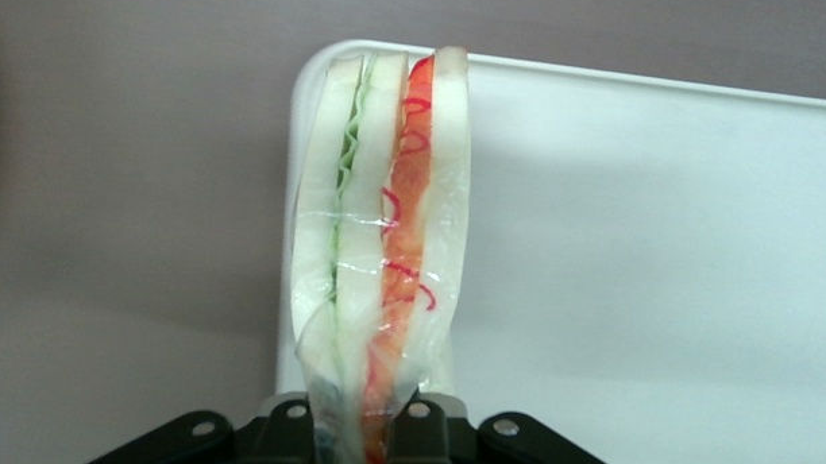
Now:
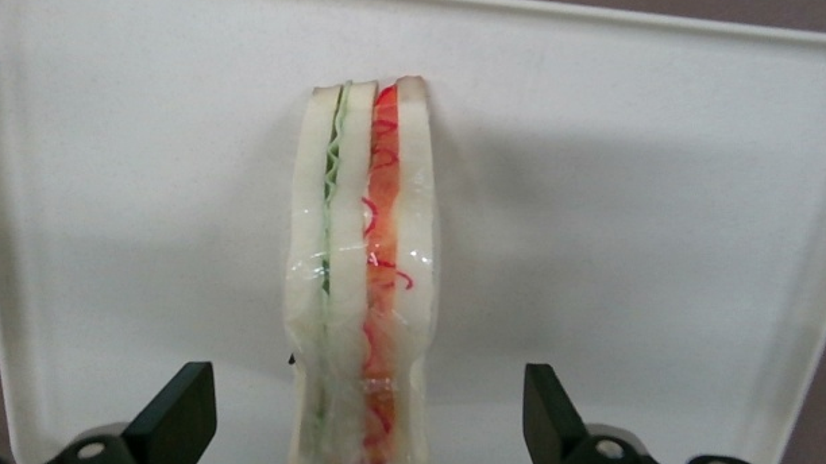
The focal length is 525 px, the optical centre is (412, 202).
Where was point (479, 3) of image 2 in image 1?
[694, 88]
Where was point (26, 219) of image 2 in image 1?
hidden
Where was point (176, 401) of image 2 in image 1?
on the gripper
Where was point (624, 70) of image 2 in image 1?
[794, 138]
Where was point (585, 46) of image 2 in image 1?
[767, 121]
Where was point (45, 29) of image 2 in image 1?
hidden
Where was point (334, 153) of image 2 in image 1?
moved
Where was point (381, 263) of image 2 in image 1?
moved
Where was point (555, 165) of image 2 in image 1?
[736, 207]
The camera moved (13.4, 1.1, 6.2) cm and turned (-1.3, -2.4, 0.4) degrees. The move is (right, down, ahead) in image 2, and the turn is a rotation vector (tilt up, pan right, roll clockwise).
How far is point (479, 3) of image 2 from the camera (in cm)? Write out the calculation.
In image 1: (694, 88)
Lens distortion: small
Without the rotation = (694, 88) rotated by (1.3, 2.4, -0.4) degrees = (724, 70)
Shift in x = 724 − 479 = 245 px
Pixels from centre = 724 − 412 = 312 px
Depth = (focal length × move right − pixels from centre × move ahead) ÷ shift = (525 × 13.4 − 312 × 6.2) ÷ 245 = (7035 − 1934.4) ÷ 245 = 5100.6 ÷ 245 = 20.8 cm
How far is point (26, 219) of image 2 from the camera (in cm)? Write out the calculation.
In image 1: hidden, so can't triangulate
Depth ≈ 23.5 cm
